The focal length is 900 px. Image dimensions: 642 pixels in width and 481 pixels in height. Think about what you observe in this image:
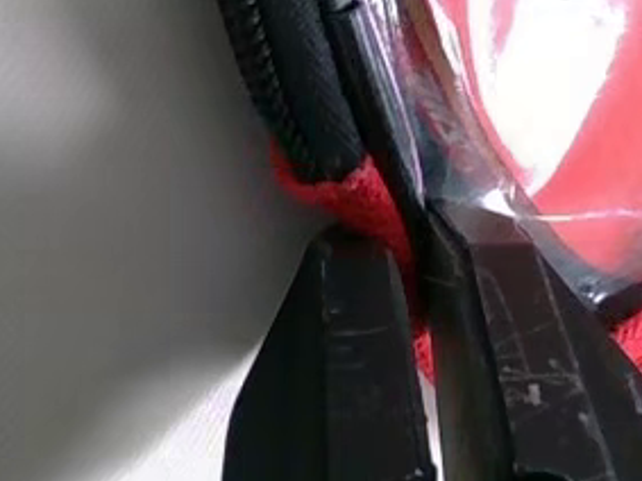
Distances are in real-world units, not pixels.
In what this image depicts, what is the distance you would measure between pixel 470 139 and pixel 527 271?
0.080ft

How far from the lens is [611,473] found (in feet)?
0.209

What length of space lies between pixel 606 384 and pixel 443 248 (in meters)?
0.020

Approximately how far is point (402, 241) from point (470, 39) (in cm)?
2.6

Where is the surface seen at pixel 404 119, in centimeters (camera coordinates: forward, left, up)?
(8.6, -0.8, 1.2)

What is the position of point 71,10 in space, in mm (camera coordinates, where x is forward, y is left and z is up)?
(82, 23, 22)

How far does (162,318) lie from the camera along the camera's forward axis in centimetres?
9.9

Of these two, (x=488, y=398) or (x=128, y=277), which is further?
(x=128, y=277)

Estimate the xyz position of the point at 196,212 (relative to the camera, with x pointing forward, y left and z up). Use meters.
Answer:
(0.096, 0.013, 0.003)

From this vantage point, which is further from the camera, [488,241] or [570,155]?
[570,155]

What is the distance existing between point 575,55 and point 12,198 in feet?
0.224

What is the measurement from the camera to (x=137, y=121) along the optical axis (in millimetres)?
89

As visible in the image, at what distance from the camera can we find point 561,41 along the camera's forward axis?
10.7 cm

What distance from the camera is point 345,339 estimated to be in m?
0.072

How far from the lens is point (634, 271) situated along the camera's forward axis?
0.121 m

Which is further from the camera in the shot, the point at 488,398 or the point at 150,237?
the point at 150,237

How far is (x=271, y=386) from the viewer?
0.228 ft

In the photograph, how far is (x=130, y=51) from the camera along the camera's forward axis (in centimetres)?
8.6

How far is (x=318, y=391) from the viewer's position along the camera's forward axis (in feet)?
0.225

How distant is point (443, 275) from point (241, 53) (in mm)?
27

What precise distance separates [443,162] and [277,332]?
0.098 ft
